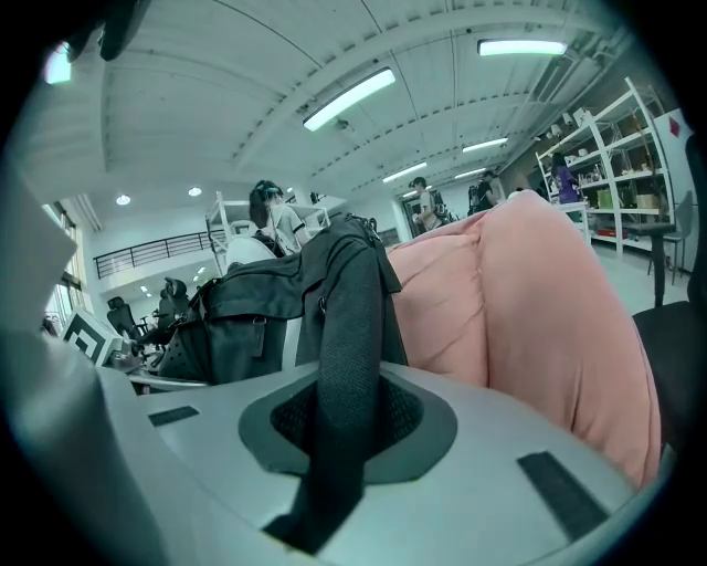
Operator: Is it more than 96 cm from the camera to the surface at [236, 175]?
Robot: yes
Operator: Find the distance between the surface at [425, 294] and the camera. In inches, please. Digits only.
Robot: 9.5
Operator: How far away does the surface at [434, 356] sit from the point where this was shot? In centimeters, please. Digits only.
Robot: 21.1
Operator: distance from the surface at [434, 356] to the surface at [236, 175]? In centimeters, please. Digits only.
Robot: 369.5
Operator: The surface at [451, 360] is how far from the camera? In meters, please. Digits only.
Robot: 0.200
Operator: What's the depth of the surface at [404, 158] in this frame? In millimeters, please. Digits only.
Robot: 3826
